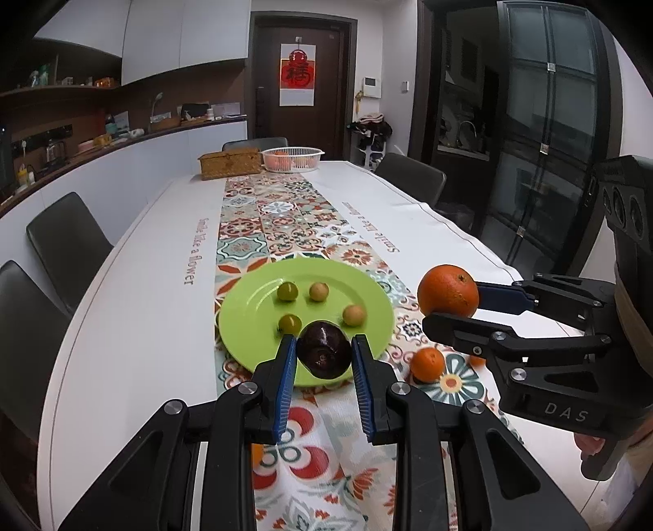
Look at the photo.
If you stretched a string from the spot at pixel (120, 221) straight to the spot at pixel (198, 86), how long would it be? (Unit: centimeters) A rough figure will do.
approximately 128 centimeters
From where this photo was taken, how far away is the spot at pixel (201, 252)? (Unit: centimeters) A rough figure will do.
approximately 45 centimeters
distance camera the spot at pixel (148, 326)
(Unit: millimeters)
approximately 289 millimeters
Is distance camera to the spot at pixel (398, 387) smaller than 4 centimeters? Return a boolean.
false
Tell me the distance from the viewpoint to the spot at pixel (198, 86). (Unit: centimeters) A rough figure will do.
approximately 142 centimeters
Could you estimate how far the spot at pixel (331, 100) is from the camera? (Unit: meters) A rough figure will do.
approximately 2.01 meters
